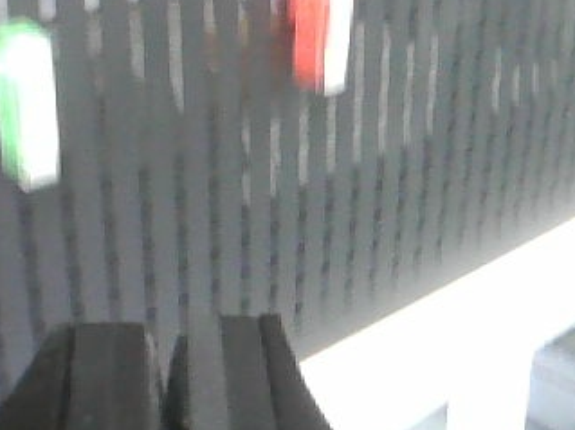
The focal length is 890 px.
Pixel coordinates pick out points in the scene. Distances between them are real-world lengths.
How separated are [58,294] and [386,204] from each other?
17.0cm

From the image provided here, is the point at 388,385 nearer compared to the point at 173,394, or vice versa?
the point at 173,394

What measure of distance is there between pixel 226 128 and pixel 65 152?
0.068 metres

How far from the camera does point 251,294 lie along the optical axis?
0.372m

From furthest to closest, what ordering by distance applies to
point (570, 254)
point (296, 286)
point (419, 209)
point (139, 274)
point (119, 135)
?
point (570, 254), point (419, 209), point (296, 286), point (139, 274), point (119, 135)

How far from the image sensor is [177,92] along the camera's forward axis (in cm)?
30.6

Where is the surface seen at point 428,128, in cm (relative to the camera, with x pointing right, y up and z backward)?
(6.4, 4.0, -41.7)

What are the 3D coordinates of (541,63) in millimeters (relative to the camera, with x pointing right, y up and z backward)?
(125, 76, -461)

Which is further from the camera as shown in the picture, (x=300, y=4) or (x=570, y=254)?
(x=570, y=254)

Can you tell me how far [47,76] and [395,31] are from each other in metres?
0.174

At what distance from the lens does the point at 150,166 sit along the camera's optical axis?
310mm

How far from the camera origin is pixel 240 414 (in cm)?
9.2

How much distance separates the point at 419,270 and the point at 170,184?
174 millimetres

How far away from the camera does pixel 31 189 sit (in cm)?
28.0

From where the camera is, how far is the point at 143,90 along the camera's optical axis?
296mm

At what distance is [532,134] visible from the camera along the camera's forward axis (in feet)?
1.566

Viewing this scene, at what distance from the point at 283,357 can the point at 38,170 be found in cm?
17.2

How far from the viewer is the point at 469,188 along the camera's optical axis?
456 mm

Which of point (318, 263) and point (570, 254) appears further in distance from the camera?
point (570, 254)

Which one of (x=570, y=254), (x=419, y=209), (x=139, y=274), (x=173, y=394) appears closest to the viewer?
(x=173, y=394)

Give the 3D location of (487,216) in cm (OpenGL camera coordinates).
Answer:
(10.1, 0.0, -47.6)

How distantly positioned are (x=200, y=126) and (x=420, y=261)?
171 millimetres

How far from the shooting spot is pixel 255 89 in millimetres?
332
